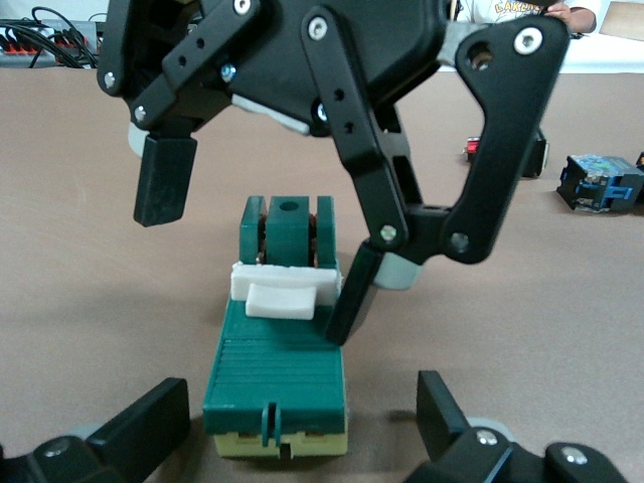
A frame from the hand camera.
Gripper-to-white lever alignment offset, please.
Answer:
left by 0.3 cm, up by 4.8 cm
